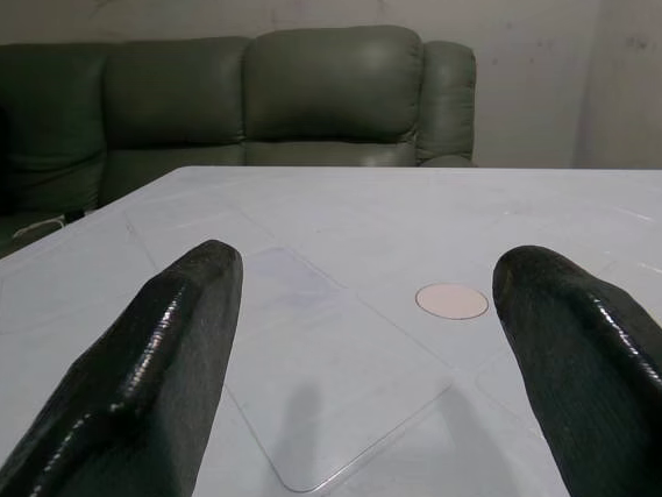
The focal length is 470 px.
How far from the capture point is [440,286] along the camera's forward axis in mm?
338

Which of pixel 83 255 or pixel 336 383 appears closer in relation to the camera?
pixel 336 383

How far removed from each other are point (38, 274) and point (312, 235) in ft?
0.750

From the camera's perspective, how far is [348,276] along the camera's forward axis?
0.359 meters

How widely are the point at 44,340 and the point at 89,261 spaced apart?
0.407 ft

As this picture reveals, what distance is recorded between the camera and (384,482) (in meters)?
0.189

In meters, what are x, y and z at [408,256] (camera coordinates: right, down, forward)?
(0.064, 0.007, 0.391)

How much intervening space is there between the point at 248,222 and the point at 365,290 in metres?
0.191

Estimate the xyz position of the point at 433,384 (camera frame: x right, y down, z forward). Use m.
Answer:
(0.052, 0.069, 0.242)

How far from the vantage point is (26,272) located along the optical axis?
14.91 inches

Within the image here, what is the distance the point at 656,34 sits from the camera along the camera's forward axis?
960 mm

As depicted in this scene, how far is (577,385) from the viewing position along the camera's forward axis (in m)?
0.071

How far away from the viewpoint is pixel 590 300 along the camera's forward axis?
71mm

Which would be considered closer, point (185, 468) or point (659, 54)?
point (185, 468)

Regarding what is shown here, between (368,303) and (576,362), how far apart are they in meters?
0.250

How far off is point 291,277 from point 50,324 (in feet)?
0.535

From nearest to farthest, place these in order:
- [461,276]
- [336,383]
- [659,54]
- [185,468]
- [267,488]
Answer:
[185,468]
[267,488]
[336,383]
[461,276]
[659,54]

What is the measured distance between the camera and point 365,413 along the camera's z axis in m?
0.224

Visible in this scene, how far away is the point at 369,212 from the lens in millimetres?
504

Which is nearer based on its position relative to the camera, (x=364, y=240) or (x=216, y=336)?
(x=216, y=336)

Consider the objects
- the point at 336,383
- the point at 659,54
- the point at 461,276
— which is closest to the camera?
the point at 336,383

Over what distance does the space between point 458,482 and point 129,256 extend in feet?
1.069

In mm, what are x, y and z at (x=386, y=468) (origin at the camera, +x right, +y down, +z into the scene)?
(23, 90, 195)
